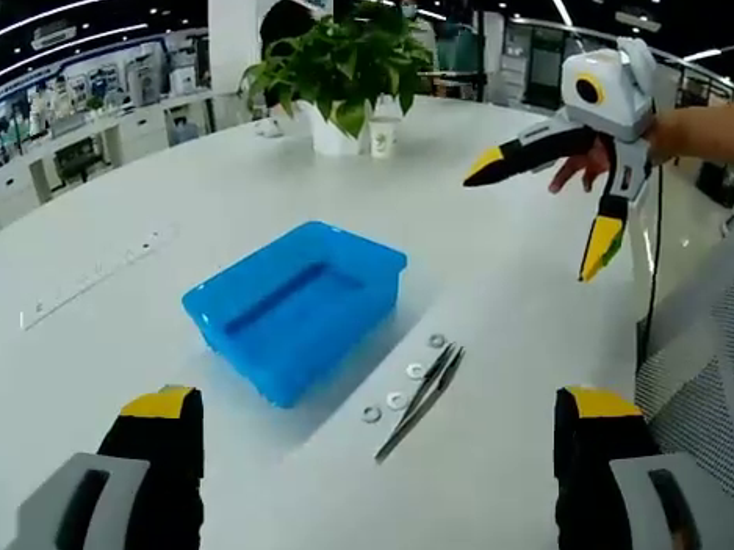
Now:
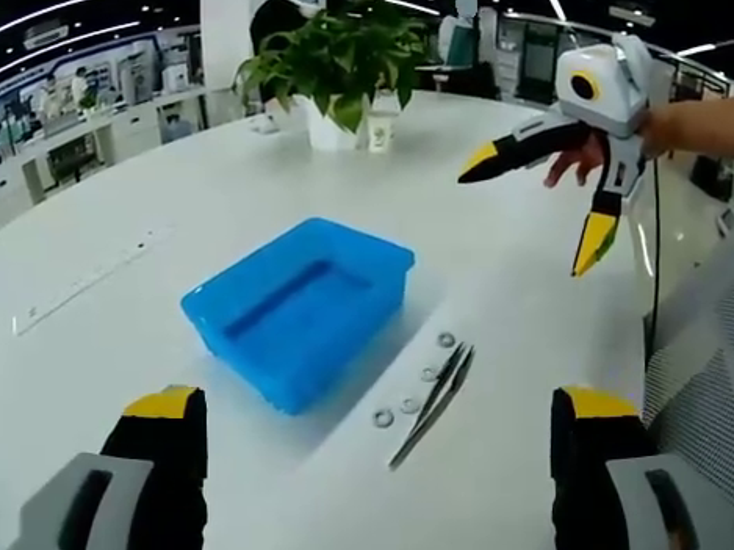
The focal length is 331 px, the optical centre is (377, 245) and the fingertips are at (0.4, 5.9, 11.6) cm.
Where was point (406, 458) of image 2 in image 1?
[392, 452]
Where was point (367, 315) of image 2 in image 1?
[360, 315]
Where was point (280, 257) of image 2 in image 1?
[278, 259]
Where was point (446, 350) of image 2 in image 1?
[436, 350]
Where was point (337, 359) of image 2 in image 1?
[330, 356]
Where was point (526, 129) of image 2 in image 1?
[531, 134]
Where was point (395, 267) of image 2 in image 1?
[388, 269]
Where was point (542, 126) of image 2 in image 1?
[547, 131]
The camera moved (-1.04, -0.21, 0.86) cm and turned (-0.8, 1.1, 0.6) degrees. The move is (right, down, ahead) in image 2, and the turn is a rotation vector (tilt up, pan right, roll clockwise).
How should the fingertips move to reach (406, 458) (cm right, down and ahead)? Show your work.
Match in image 1: (392, 452)
Lens distortion: too large to triangulate
Depth by eye ~ 18.2 cm
Right of the camera ~ 1.9 cm
Down from the camera ~ 13.8 cm
Offset = (right, down, depth) - fingertips = (1.9, 13.8, 18.2) - (0.4, 5.9, 11.6) = (1.5, 7.9, 6.6) cm
Is that point where the fingertips would close? no
